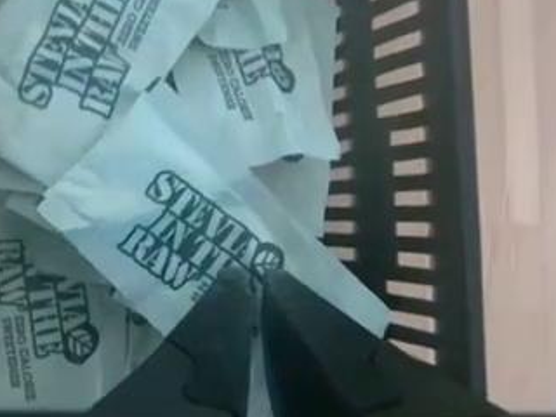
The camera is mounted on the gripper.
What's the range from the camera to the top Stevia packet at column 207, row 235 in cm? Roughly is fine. 11 centimetres.
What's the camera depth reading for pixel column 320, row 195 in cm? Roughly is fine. 14 centimetres.
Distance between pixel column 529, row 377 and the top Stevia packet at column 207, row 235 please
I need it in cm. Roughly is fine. 14 centimetres.
